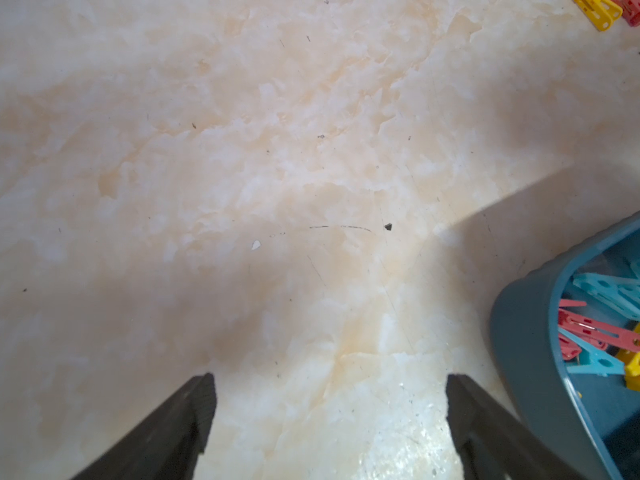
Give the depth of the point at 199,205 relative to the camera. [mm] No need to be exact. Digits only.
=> 191
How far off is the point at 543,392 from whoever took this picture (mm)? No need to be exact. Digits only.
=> 146
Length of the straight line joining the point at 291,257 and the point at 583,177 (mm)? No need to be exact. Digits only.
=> 275
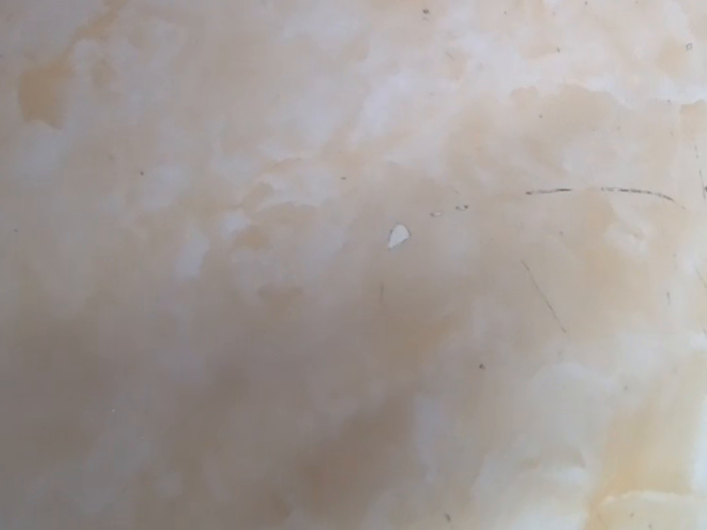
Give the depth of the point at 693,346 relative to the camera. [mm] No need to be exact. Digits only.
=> 172
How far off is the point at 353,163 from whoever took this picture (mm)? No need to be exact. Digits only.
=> 200
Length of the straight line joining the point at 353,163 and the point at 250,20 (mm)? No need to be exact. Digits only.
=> 54
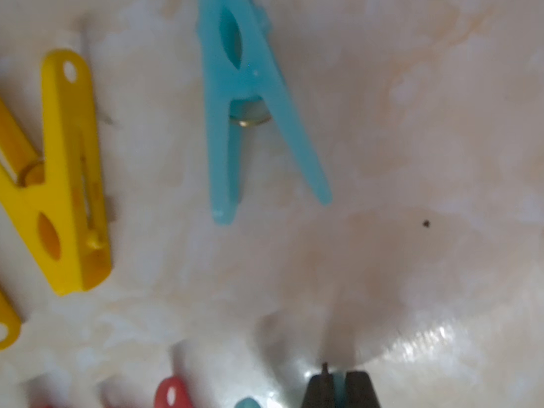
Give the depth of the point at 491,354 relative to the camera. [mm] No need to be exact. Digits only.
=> 93
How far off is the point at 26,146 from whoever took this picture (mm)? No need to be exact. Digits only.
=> 101
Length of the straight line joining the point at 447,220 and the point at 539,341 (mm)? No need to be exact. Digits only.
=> 49
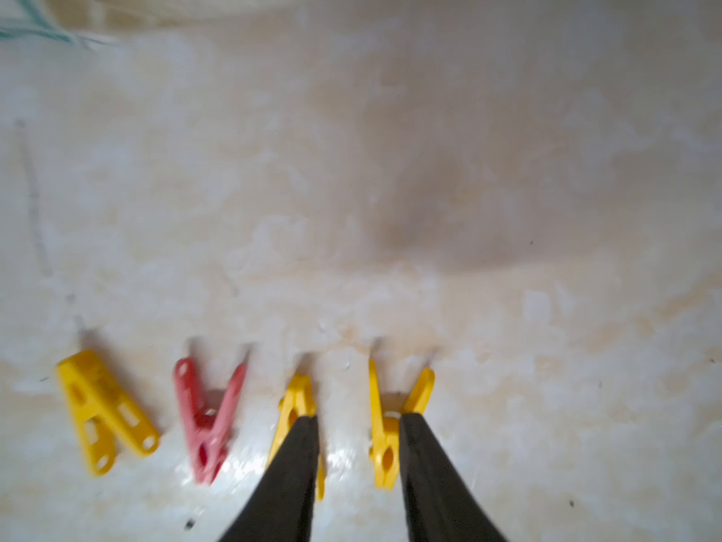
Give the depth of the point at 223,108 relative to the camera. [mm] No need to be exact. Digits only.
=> 128
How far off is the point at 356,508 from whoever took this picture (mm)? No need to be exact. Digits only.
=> 154
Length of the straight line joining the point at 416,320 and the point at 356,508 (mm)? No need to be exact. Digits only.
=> 96
